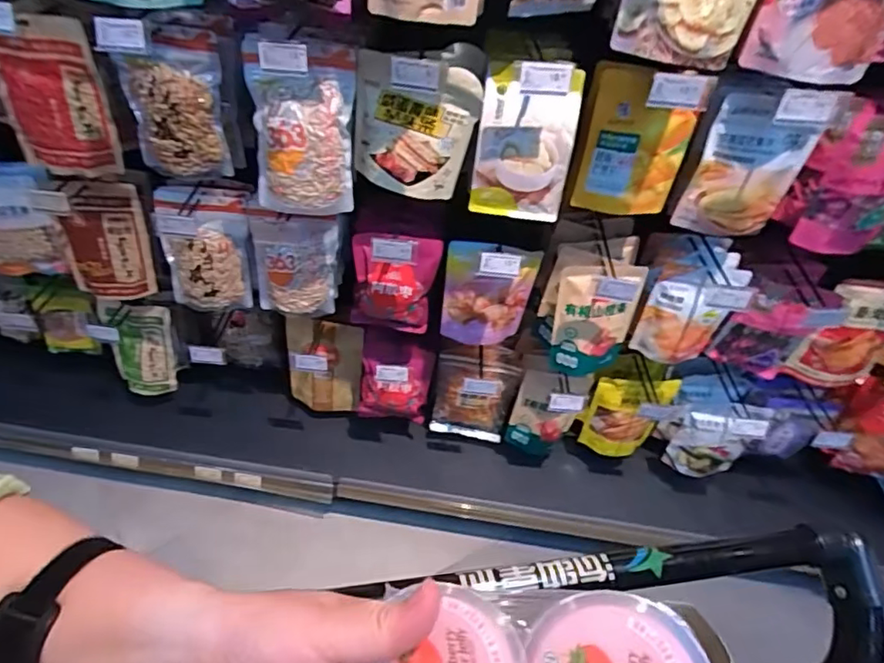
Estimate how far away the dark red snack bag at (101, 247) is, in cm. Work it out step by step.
Endpoints: (92, 180), (122, 300)
Actual size ≈ 27.2 cm
Size in pixels = √((122 - 92)² + (300 - 180)²) = 124 px
Focal length ≈ 570 px
Distance from the camera = focal length × actual size / size in pixels = 570 × 27.2 / 124 = 125.0 cm
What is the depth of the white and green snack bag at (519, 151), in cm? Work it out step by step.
Endpoints: (537, 62), (515, 219)
Actual size ≈ 25.2 cm
Size in pixels = √((537 - 515)² + (219 - 62)²) = 159 px
Distance from the camera = focal length × actual size / size in pixels = 570 × 25.2 / 159 = 90.3 cm
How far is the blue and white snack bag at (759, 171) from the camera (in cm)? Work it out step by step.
Endpoints: (671, 223), (850, 96)
Actual size ≈ 35.4 cm
Size in pixels = √((850 - 671)² + (223 - 96)²) = 219 px
Distance from the camera = focal length × actual size / size in pixels = 570 × 35.4 / 219 = 92.1 cm
